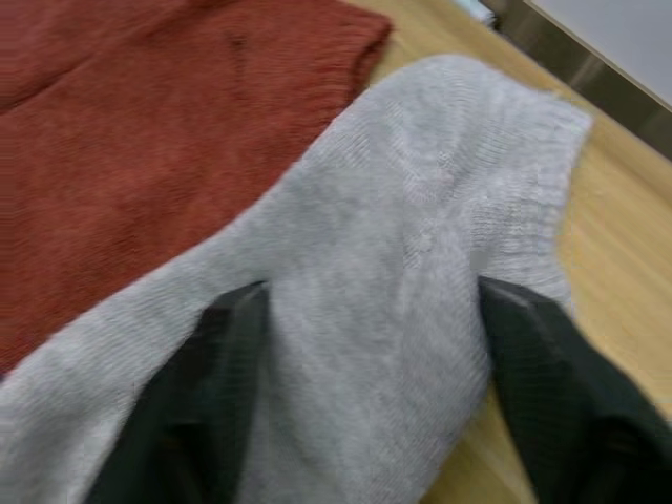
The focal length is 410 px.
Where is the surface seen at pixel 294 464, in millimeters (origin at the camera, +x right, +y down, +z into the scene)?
(-9, 47, 88)

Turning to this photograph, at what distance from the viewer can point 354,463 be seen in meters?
0.085

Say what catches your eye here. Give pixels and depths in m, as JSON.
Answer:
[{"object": "grey sock", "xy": [399, 263], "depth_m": 0.101}]

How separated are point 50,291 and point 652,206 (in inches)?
6.91

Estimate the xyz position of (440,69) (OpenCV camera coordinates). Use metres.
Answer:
(0.033, -0.055, 0.125)

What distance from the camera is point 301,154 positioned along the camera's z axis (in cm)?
12.3

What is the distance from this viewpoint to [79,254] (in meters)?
0.107

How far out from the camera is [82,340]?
0.089 meters

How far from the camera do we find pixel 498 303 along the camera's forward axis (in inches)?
3.36

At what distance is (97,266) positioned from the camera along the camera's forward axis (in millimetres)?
107

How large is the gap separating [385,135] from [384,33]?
0.052 m

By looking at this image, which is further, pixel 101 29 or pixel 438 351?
pixel 101 29

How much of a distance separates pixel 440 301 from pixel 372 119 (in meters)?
0.057

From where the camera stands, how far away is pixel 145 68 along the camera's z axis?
140 millimetres

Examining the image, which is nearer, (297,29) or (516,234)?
(516,234)

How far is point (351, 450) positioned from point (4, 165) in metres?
0.126

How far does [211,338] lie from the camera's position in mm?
73

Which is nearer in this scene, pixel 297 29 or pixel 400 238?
pixel 400 238
